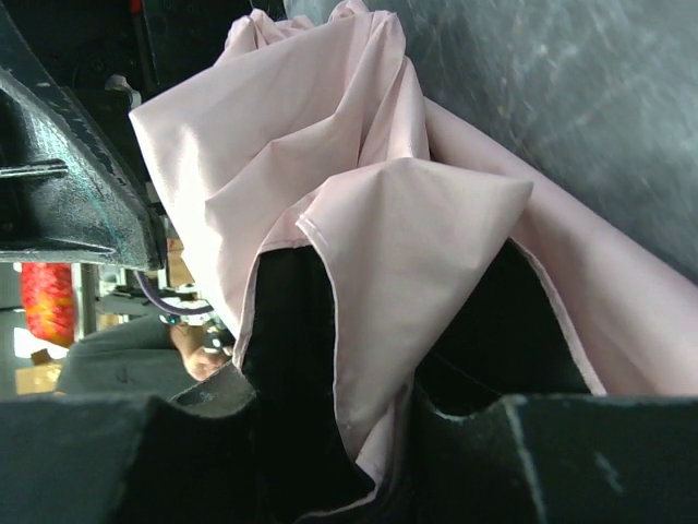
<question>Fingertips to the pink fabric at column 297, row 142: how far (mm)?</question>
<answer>78 millimetres</answer>
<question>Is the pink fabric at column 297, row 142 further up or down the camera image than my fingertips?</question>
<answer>up</answer>
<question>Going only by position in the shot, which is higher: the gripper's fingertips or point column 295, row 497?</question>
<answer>the gripper's fingertips</answer>
